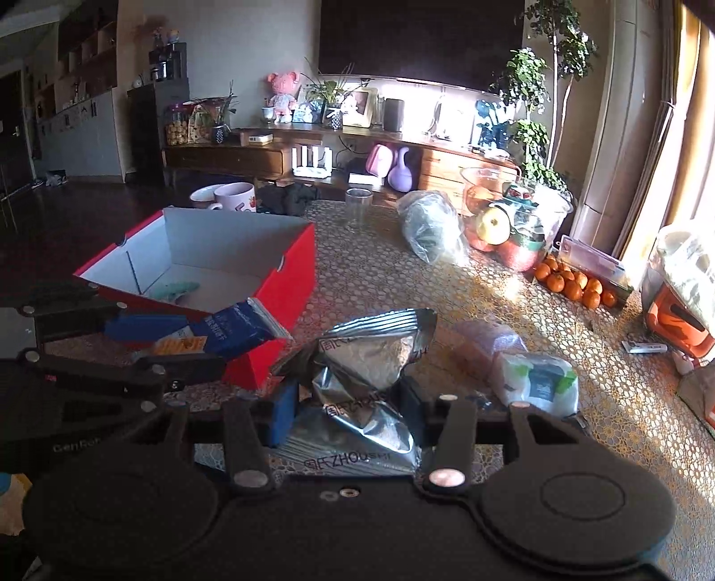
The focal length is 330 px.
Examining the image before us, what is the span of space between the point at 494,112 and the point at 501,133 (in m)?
0.131

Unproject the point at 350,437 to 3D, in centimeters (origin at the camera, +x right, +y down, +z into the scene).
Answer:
(0.0, 5.4, 13.0)

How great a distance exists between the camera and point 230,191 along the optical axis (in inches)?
24.05

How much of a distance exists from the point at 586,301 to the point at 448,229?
0.963 ft

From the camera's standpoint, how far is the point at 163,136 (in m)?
2.056

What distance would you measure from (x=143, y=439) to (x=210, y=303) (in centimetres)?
41.5

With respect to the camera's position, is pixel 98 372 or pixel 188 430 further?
pixel 98 372

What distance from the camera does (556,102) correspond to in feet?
3.977

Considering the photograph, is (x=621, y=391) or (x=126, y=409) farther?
(x=621, y=391)

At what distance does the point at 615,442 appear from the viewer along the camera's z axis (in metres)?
0.287

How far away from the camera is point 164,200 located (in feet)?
6.792

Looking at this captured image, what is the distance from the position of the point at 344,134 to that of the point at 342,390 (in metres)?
1.859

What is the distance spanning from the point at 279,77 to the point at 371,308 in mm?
2066

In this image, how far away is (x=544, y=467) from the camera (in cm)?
5.5

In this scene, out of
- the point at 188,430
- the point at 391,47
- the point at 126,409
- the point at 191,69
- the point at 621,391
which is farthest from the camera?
the point at 191,69

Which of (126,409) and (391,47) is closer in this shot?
(126,409)

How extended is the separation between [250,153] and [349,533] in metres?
2.233

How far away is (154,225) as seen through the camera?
462 mm

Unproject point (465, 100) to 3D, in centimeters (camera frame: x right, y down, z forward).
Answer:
(66.2, -118.9, 158.5)

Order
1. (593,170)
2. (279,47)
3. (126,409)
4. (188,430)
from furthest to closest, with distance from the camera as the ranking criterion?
(279,47)
(593,170)
(126,409)
(188,430)

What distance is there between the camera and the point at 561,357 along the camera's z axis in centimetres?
40.4

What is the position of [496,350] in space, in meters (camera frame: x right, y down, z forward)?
(0.167, 0.050, 0.355)

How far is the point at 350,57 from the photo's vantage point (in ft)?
5.147
